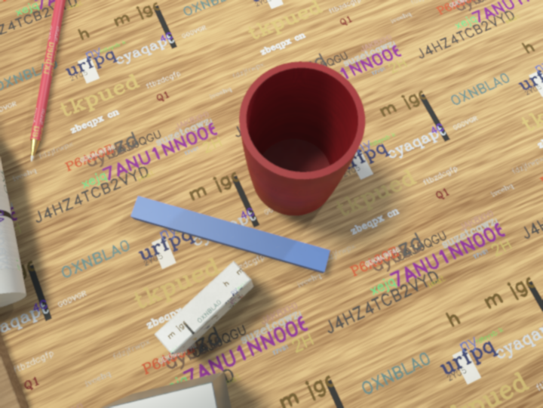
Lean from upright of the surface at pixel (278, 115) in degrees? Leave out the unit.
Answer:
2
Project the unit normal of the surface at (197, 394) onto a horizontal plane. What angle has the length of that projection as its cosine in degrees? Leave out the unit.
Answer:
90
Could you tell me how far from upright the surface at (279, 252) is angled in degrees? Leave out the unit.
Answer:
90
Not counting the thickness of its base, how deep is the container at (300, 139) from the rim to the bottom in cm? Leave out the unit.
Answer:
10
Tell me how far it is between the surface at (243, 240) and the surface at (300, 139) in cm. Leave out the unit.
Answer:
9
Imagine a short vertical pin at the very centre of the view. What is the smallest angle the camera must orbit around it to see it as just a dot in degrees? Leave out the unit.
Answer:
14
